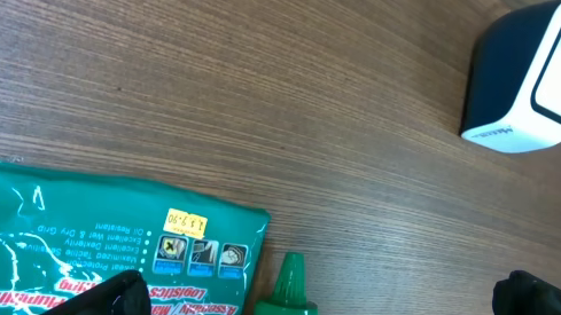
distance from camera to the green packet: 176 mm.
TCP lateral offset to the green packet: 121 mm left.
